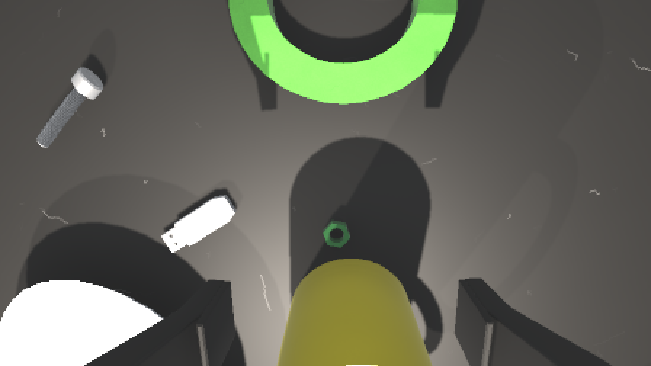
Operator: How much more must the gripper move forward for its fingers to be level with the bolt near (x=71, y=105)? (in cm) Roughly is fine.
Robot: I'd say 10 cm.
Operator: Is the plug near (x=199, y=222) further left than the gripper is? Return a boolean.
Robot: True
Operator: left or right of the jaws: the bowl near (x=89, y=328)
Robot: Left!
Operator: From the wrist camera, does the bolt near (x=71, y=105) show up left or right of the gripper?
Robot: Going by the photo, left.
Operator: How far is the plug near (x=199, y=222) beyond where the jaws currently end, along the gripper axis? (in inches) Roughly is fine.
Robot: The plug near (x=199, y=222) is 4 in ahead.
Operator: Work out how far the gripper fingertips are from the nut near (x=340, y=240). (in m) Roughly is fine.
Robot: Distance is 0.11 m.
